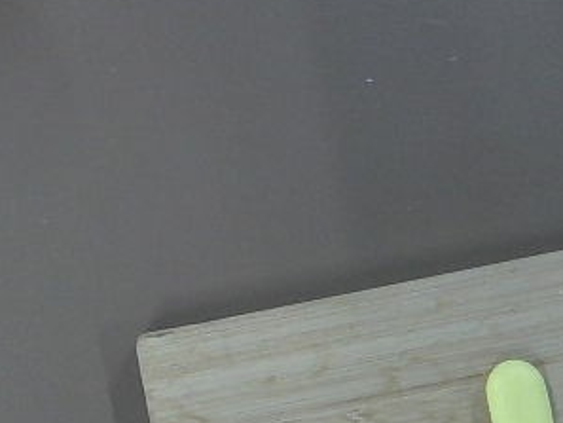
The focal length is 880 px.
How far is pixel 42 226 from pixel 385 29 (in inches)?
6.25

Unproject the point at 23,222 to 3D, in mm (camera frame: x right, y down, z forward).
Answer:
(-99, 4, 331)

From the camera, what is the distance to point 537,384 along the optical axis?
1.059 ft

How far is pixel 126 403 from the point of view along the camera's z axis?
0.321 m

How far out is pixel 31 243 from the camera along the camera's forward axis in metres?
0.329

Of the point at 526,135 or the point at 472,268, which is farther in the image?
the point at 526,135

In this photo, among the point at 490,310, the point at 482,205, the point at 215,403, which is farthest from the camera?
the point at 482,205

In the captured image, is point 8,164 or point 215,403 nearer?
point 215,403

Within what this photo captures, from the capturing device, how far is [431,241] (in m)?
0.349

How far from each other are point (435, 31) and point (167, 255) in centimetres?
14.2

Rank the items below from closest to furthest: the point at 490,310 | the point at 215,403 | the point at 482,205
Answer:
the point at 215,403
the point at 490,310
the point at 482,205

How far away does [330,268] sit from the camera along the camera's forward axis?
0.342m

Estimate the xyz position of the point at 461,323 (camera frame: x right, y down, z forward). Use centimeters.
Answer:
(6.6, 4.1, 32.9)

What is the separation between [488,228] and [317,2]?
11.3 centimetres

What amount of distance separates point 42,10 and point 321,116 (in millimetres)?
119

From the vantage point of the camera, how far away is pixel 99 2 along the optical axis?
35.3 centimetres

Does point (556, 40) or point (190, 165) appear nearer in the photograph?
point (190, 165)

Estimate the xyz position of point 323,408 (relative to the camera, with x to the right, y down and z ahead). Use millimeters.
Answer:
(15, 71, 316)

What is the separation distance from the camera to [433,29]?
369 millimetres

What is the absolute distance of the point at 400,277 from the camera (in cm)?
34.5

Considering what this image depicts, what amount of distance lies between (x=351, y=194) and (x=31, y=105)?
130mm

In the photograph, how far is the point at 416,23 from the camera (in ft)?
1.209
